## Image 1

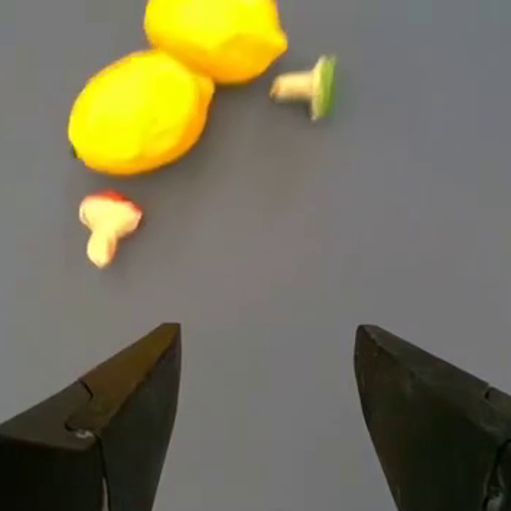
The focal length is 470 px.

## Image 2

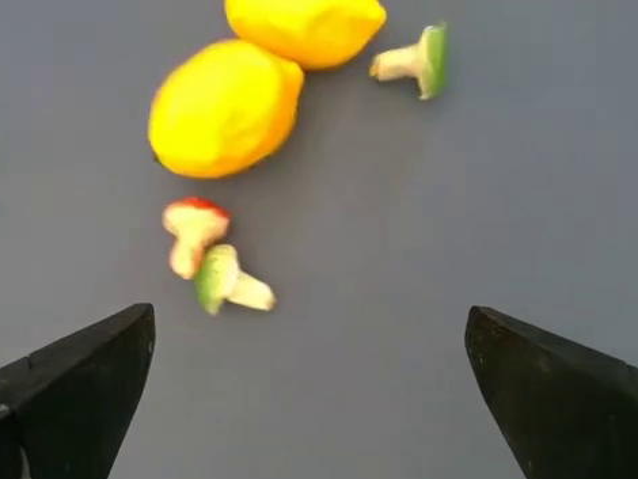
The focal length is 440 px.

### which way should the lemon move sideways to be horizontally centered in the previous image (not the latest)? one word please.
Right.

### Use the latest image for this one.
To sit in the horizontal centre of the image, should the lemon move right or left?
Right.

